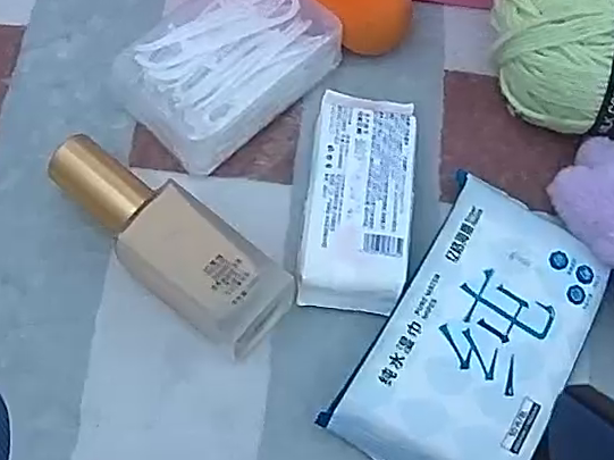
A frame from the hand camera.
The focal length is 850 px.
Physically, between the small white packet and the orange sponge egg, the wider object is the small white packet.
If the robot picked up the gold cap at (100, 182), it would carry it to the orange sponge egg by moving it to the right in the frame.
If the gold cap at (100, 182) were picked up and set down at the small white packet, it would have traveled across the image to the right.
The way the gold cap at (100, 182) must go, vertically in the frame, to land at the orange sponge egg is up.
Vertical direction in the photo, the orange sponge egg to the small white packet: down.
